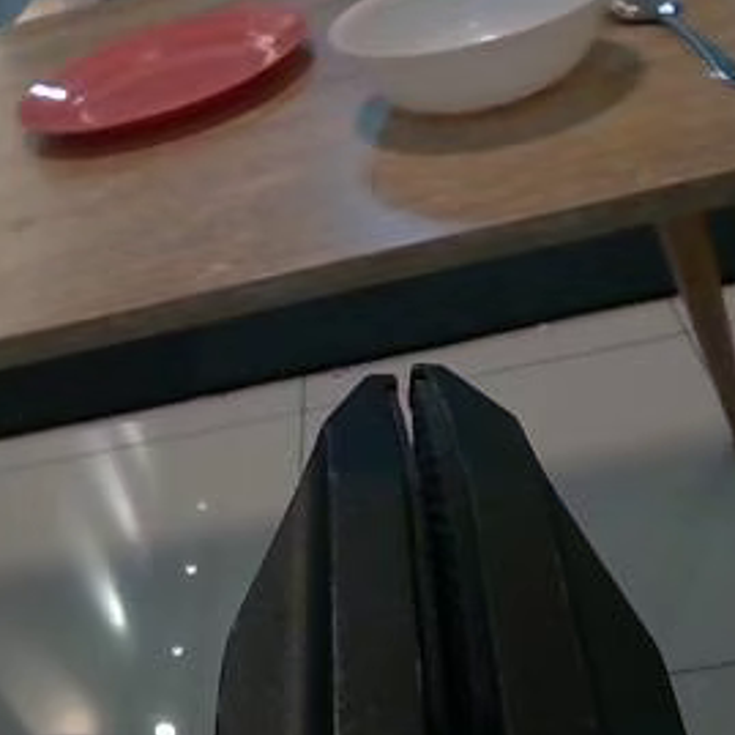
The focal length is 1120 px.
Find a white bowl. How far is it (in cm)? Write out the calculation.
Pixel: (457, 58)
Endpoints: (358, 65), (605, 3)
Span in pixels = √((605 - 358)² + (65 - 3)²) = 255 px
Actual span ≈ 12.9 cm
Distance from the camera = focal length · actual span / span in pixels = 1120 · 12.9 / 255 = 56.7 cm
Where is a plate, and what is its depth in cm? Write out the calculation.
Pixel: (159, 72)
Endpoints: (20, 120), (305, 25)
Span in pixels = √((305 - 20)² + (120 - 25)²) = 300 px
Actual span ≈ 21.6 cm
Distance from the camera = focal length · actual span / span in pixels = 1120 · 21.6 / 300 = 80.6 cm
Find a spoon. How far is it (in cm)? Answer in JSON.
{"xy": [646, 1], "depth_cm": 65.3}
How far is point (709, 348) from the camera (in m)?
1.259
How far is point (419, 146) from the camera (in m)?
0.590
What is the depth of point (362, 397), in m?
0.099
